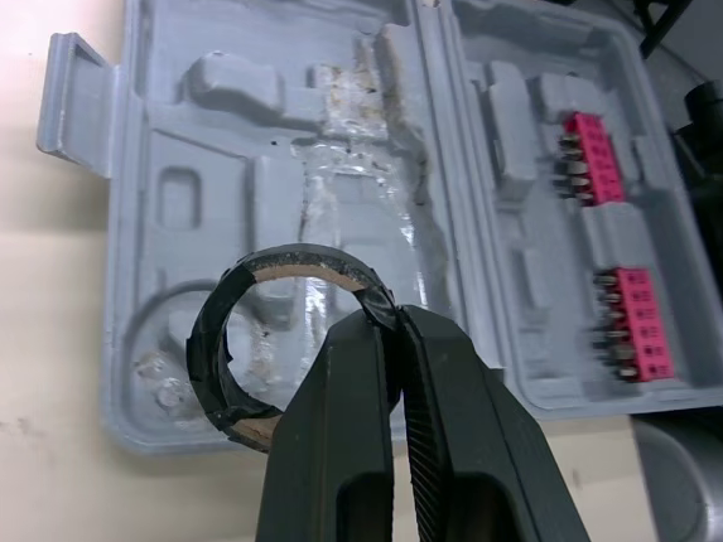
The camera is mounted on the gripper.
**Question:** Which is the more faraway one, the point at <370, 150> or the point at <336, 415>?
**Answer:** The point at <370, 150>.

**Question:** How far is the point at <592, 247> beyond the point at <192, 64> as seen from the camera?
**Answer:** 3.5 centimeters.

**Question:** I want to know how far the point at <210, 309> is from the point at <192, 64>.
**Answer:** 12.7 centimeters.

